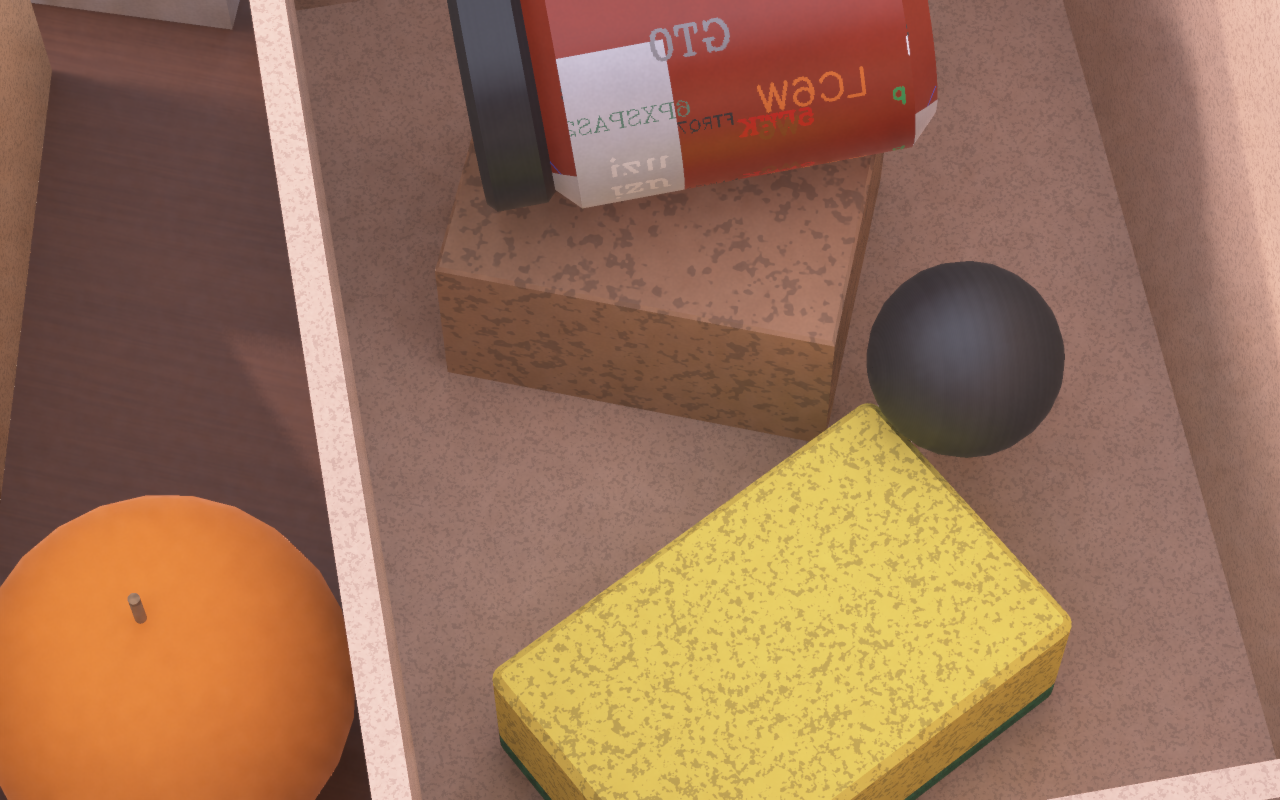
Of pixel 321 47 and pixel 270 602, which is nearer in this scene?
pixel 270 602

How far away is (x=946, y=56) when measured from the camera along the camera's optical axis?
0.813 metres

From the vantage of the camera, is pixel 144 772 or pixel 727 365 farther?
pixel 727 365

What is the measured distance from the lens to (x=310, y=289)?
1.954 ft

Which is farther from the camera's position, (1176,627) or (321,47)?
(321,47)

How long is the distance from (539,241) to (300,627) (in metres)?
0.107

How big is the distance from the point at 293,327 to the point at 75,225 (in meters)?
0.060

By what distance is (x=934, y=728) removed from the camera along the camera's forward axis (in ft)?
2.277

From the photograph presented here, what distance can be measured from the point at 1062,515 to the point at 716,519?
0.091 metres

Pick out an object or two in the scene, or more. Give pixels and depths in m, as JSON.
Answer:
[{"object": "sponge", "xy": [793, 644], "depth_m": 0.701}]

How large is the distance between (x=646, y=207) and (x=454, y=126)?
8.6 cm

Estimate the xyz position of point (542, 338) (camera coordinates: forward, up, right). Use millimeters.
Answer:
(748, 14, -22)

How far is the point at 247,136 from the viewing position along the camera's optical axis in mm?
807

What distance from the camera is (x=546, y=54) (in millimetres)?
684

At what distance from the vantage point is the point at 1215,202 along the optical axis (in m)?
0.706

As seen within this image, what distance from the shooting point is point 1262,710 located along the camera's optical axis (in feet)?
2.418

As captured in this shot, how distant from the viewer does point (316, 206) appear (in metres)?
0.603

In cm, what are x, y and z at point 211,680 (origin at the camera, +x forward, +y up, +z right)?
(66.9, -5.7, -8.6)
